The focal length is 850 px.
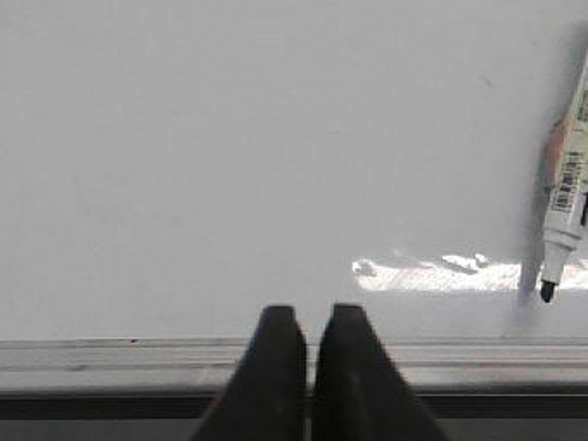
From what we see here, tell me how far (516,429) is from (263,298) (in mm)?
111

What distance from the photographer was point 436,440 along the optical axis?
84mm

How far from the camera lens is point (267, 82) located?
0.35 metres

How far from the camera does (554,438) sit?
350 millimetres

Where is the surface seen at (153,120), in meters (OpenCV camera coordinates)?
(-0.058, -0.041, 0.346)

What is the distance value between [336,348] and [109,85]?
10.62 inches

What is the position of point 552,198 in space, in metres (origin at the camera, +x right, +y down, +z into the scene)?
(0.098, -0.009, 0.322)

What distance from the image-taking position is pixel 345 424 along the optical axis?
8.7 cm

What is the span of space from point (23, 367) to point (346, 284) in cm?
12.5

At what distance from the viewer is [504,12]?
0.35 m

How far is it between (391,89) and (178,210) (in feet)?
0.33

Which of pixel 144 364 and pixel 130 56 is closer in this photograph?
pixel 144 364

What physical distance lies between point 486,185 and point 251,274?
0.10 meters

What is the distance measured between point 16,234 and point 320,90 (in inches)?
5.24

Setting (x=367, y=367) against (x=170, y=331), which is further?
(x=170, y=331)

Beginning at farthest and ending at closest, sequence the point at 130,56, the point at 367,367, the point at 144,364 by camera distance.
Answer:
the point at 130,56 → the point at 144,364 → the point at 367,367

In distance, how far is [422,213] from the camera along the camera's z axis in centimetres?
34.1

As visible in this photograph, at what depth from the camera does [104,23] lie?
0.35 meters

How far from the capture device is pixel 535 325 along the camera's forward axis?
1.103ft

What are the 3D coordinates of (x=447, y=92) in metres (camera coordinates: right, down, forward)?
(0.063, -0.053, 0.348)

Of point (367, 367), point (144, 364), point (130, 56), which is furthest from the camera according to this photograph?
point (130, 56)

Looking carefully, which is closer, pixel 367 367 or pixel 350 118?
pixel 367 367

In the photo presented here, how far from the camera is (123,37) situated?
1.156ft
